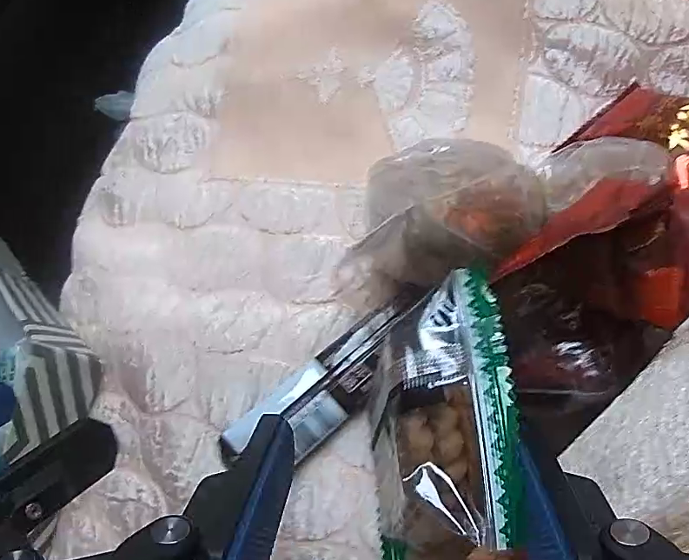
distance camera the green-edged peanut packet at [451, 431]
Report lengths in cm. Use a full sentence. From where the picture was taken, the green-edged peanut packet at [451, 431] is about 10.7 centimeters away.
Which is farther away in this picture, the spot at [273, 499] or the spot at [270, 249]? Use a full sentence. Between the spot at [273, 499] and the spot at [270, 249], the more distant from the lens is the spot at [270, 249].
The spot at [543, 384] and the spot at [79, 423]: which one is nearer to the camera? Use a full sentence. Measured from the camera, the closer of the spot at [543, 384] and the spot at [79, 423] is the spot at [543, 384].
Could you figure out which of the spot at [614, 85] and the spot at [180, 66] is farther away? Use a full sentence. Looking at the spot at [614, 85] and the spot at [180, 66], the one further back is the spot at [180, 66].
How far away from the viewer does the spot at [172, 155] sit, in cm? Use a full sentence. The distance between the camera and the spot at [172, 155] comes out to 24.4 centimeters.
